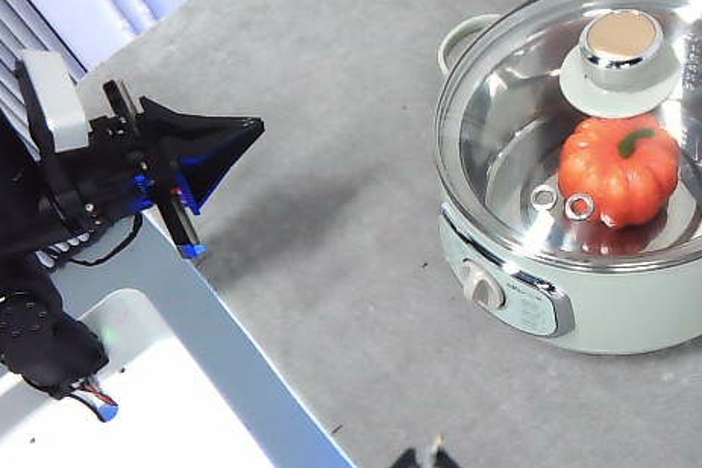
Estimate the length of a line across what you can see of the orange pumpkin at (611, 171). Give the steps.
Physical size ≈ 7.8 cm
Edge pixels: (558, 176), (677, 167)
Size in the image = √((677 − 558)² + (176 − 167)²) = 119 px
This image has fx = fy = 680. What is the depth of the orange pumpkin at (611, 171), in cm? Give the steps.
Depth = focal length × physical size ÷ size in the image = 680 × 7.8 ÷ 119 = 44.6 cm
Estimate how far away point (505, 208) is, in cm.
54.0
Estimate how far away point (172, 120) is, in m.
0.463
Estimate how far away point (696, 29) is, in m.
0.470
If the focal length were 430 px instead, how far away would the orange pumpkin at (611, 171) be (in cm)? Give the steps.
Depth = focal length × physical size ÷ size in the image = 430 × 7.8 ÷ 119 = 28.2 cm
